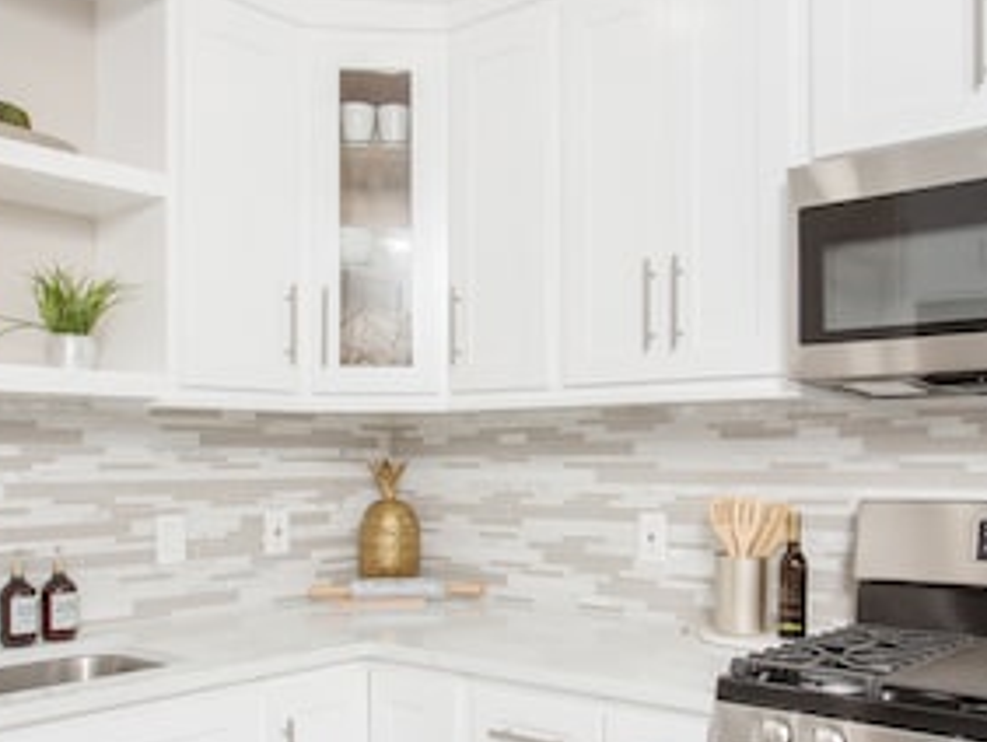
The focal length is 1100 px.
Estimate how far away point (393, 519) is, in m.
3.010
